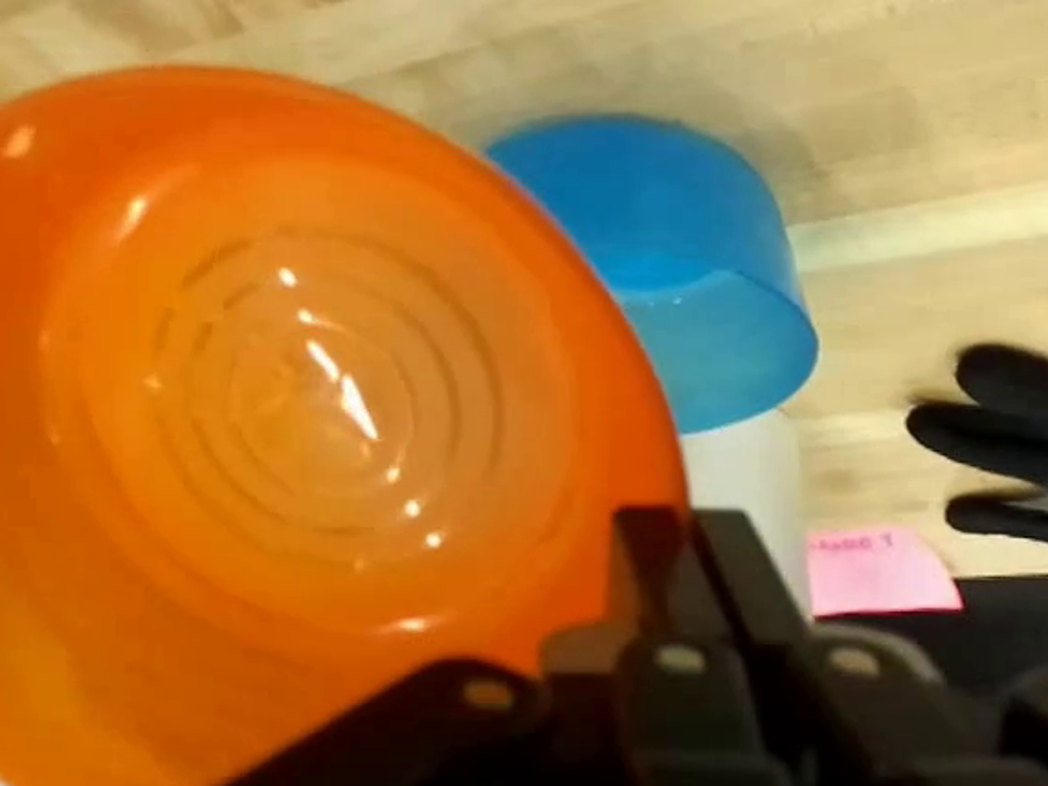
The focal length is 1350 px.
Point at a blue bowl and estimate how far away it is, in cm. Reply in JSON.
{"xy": [646, 190], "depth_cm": 34.0}
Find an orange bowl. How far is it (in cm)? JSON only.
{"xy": [239, 428], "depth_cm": 20.5}
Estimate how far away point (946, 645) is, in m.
2.471
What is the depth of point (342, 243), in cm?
18.7
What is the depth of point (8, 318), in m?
0.187
